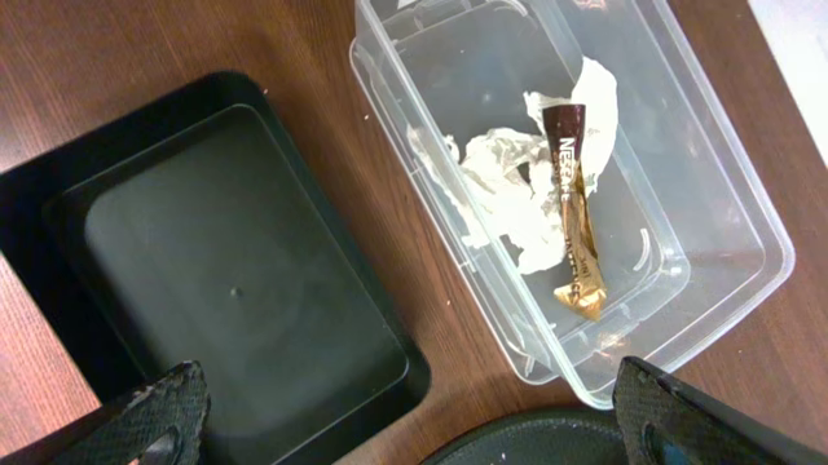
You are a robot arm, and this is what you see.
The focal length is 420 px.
Compared with panning right, does panning the camera left carry more or less chance of the brown wrapper blocking the middle of the view?
less

With pixel x growing to the right, is the brown wrapper's x-coordinate smaller or larger than the gripper's in the camera image?
larger

